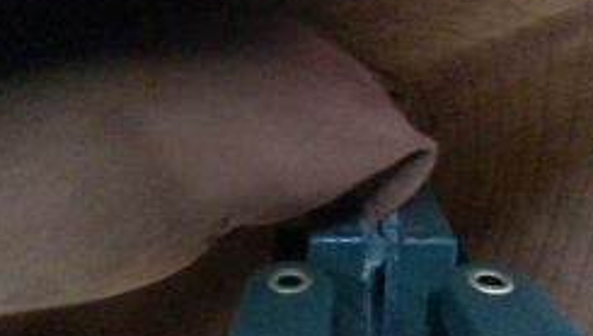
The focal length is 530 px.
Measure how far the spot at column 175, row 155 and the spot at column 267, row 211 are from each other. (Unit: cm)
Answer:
Roughly 2.0 centimetres in a straight line.
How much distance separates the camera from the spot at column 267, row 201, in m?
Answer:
The depth is 0.089 metres.
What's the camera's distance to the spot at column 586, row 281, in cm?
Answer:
Roughly 12.3 centimetres.
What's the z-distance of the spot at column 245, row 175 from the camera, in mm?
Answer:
Approximately 92 millimetres.
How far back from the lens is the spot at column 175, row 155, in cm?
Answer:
Roughly 9.5 centimetres from the viewpoint.
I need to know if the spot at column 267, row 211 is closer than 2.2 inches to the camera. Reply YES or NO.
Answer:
NO
